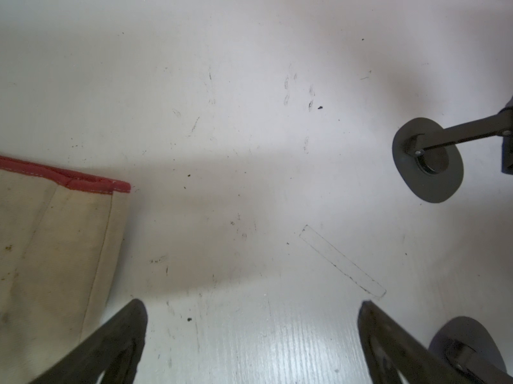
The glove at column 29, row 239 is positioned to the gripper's left.
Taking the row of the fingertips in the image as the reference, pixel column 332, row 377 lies below it.
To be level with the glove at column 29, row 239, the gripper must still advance 1.7 in.
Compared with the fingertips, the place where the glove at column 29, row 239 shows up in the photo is higher.
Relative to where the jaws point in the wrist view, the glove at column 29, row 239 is 0.1 in up.
